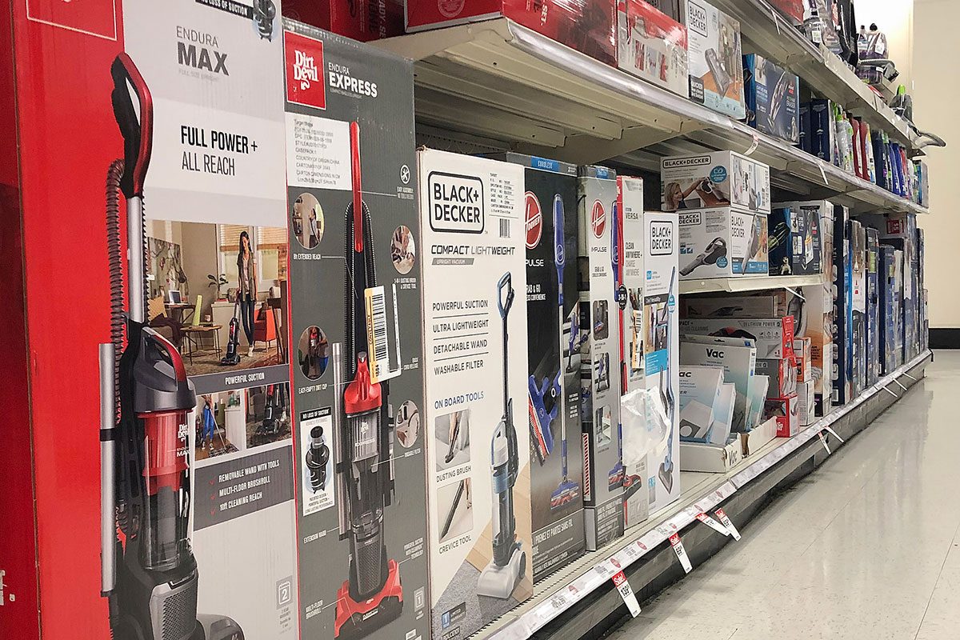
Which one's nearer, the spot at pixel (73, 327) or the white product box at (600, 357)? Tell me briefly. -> The spot at pixel (73, 327), I think.
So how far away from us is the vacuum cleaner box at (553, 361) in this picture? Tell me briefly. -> Maybe 2.40 m.
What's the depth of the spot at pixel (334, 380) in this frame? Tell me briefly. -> About 1.87 m from the camera.
